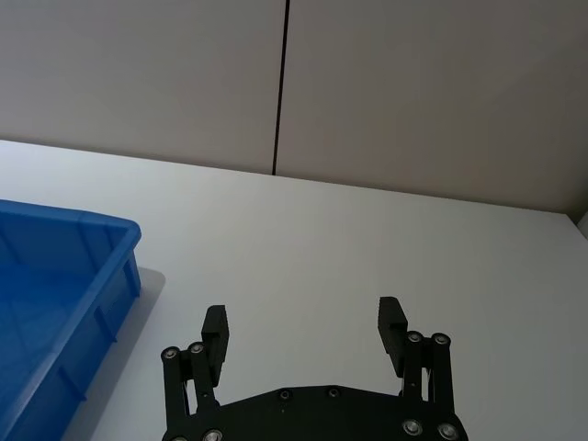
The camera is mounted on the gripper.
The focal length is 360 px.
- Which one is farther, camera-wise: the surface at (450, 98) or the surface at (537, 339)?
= surface at (450, 98)
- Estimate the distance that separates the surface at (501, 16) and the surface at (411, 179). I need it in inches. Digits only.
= 8.2
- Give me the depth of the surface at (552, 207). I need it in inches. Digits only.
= 20.0
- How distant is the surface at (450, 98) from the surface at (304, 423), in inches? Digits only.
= 16.6
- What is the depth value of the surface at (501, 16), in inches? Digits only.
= 14.4
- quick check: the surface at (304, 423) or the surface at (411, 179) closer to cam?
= surface at (304, 423)
